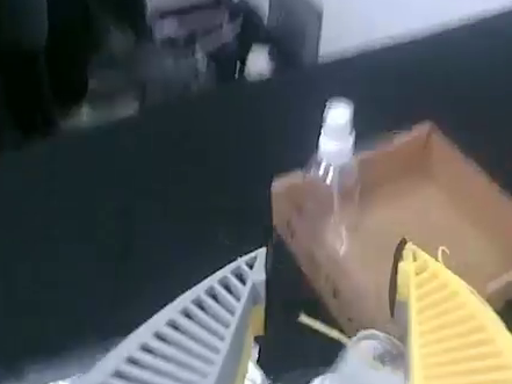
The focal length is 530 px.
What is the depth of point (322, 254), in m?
0.39
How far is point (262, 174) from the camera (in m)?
0.48
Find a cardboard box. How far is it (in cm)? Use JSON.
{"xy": [426, 195], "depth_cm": 47.8}
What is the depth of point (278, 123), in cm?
53.0
